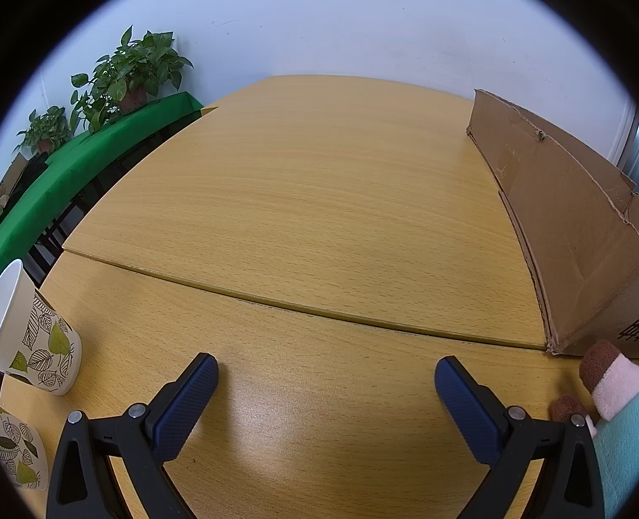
<question>Can you tell how far the spot at pixel (x=313, y=325) is from the camera?</question>
<answer>Around 0.121 meters.</answer>
<question>Camera distance of the spot at pixel (x=363, y=418)?</question>
<answer>Around 0.091 meters.</answer>
<question>Between the spot at pixel (x=363, y=418) and the spot at pixel (x=313, y=325), what's the distance?</question>
<answer>Around 0.050 meters.</answer>
<question>The spot at pixel (x=258, y=369) — depth?</question>
<answer>Around 0.106 meters.</answer>
<question>how far is the spot at pixel (x=414, y=215) from the spot at pixel (x=376, y=157) in real life</question>
<answer>Around 0.092 meters.</answer>
<question>The spot at pixel (x=414, y=215) vs the spot at pixel (x=442, y=180): is the first one farther from the camera? Yes or no?</question>
<answer>No.</answer>
<question>What is the true 3D distance from the spot at pixel (x=258, y=369) to the spot at pixel (x=442, y=180)?</question>
<answer>Around 0.212 meters.</answer>
<question>Hey, which is nearer the camera, the spot at pixel (x=330, y=411) or the spot at pixel (x=376, y=157)?</question>
<answer>The spot at pixel (x=330, y=411).</answer>
